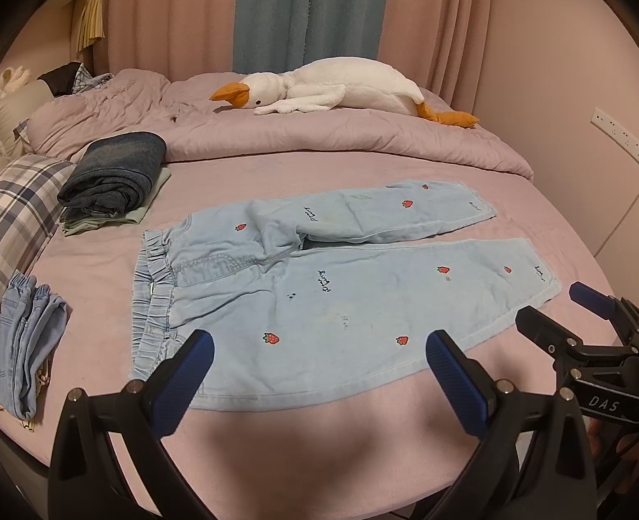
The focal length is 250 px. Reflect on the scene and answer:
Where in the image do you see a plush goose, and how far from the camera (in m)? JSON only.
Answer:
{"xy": [330, 89], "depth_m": 0.608}

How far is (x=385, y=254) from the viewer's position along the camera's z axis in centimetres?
35.2

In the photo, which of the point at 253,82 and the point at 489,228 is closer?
the point at 489,228

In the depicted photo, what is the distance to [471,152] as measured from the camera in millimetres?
597

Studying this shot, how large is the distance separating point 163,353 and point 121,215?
0.958 ft

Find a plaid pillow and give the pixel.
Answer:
(20, 204)

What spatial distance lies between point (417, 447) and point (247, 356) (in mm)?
194

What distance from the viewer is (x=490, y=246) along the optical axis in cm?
38.4

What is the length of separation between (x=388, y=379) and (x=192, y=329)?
0.213m

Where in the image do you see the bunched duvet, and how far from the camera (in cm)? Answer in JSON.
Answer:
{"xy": [322, 134], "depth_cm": 53.7}

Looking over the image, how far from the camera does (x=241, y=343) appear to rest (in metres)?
0.244

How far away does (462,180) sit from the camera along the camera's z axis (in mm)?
544

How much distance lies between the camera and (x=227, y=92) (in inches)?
22.52

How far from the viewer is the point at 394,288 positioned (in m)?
0.309

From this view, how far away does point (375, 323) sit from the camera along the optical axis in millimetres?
273

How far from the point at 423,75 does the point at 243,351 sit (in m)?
1.528

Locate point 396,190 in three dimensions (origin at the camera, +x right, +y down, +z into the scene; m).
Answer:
(0.133, -0.120, 0.413)

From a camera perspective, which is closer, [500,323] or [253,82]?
[500,323]

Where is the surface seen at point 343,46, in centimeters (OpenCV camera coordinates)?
(11.4, -105.2, 91.0)
